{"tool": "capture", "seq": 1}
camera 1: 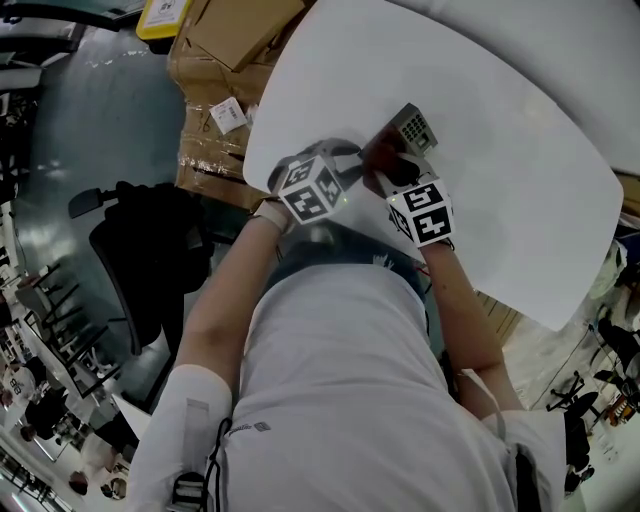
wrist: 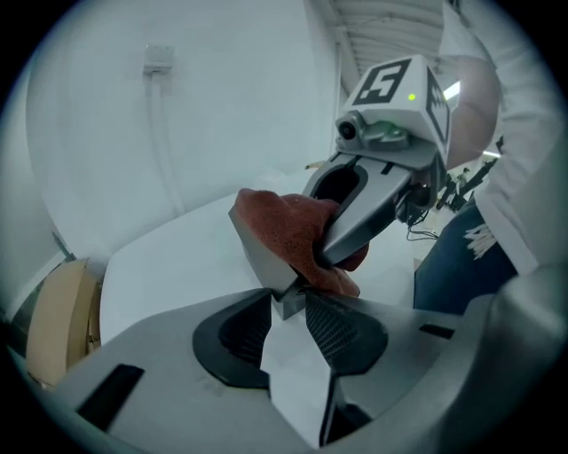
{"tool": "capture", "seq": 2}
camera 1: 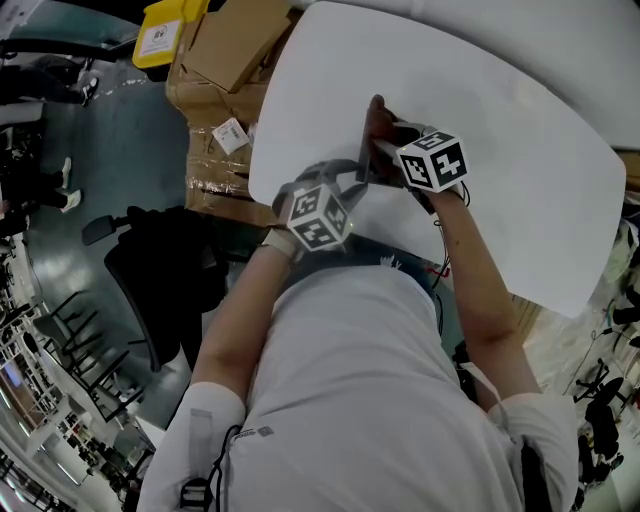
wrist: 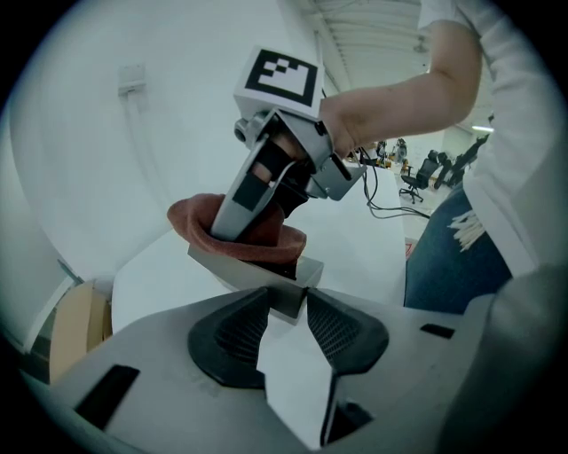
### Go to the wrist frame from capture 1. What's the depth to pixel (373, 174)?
4.2 inches

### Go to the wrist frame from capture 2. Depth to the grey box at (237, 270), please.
4.5 inches

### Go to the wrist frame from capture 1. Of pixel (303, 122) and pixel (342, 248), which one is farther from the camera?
pixel (303, 122)

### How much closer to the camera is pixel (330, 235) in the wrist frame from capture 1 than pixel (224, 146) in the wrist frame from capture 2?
14.8 inches

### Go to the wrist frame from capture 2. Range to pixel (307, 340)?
5.9 inches

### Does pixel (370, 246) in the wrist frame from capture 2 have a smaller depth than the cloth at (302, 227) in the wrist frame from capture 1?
no

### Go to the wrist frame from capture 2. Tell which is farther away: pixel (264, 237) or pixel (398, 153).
pixel (398, 153)

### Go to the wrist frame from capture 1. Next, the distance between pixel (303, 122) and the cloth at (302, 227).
38.1 inches

